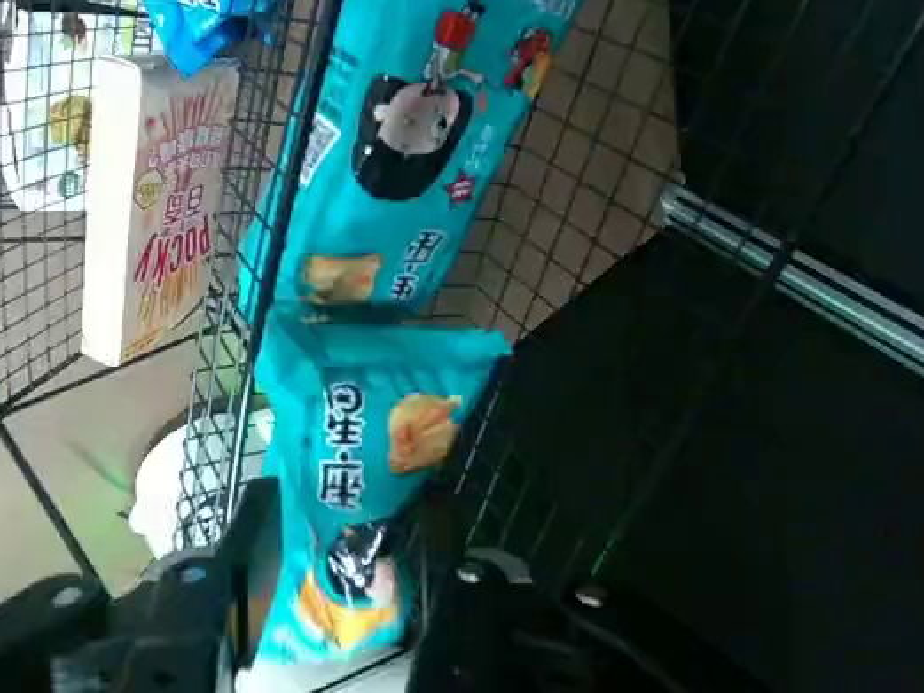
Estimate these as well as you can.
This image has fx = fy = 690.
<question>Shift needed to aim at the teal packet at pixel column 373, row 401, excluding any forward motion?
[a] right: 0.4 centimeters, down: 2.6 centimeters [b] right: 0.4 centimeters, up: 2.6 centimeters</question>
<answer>b</answer>
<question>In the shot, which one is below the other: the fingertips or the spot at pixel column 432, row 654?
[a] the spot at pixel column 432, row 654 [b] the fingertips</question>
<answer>a</answer>
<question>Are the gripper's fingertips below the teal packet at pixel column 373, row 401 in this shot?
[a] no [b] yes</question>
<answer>b</answer>
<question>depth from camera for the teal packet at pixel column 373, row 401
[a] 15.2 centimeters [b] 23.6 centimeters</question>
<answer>a</answer>
